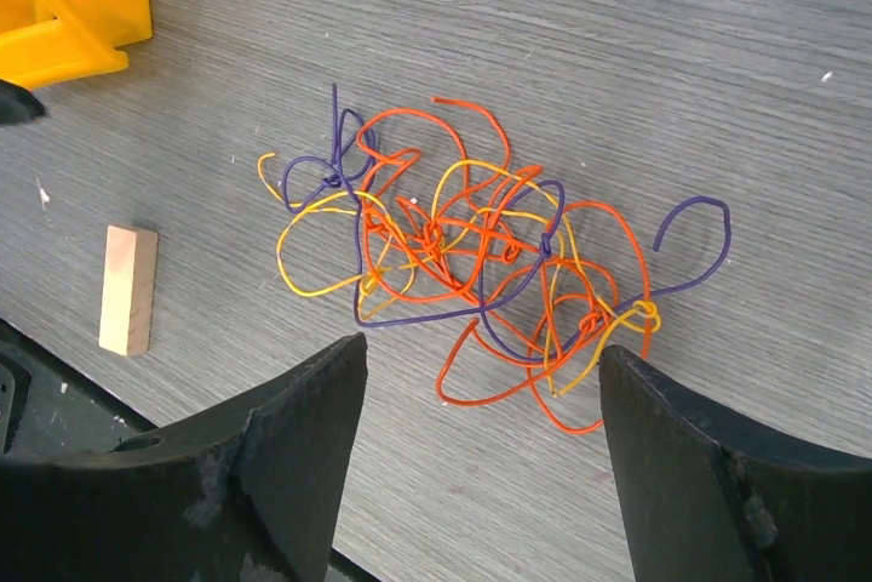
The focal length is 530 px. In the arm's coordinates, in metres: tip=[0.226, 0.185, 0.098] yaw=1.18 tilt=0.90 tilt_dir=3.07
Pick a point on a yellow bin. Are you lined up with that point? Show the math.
Yellow bin: pixel (47, 39)
Spot straight below the gripper: (554, 324)
Error right in the picture ~ -0.255 m
Error up in the picture ~ 0.141 m
Picture right, in the arm's axes = (cos(yaw), sin(yaw)) = (cos(1.18), sin(1.18)) = (0.381, 0.925)
Picture up, in the arm's axes = (-sin(yaw), cos(yaw)) = (-0.925, 0.381)
Move = error right * picture right + error up * picture up = -0.255 * (0.381, 0.925) + 0.141 * (-0.925, 0.381) = (-0.228, -0.182) m
Goal = tip + move = (0.226, 0.185) + (-0.228, -0.182) = (-0.002, 0.003) m
Length of the move = sqrt((-0.228)**2 + (-0.182)**2) = 0.292 m
Lined up (within 0.02 m)? 0.292 >= 0.02, so no
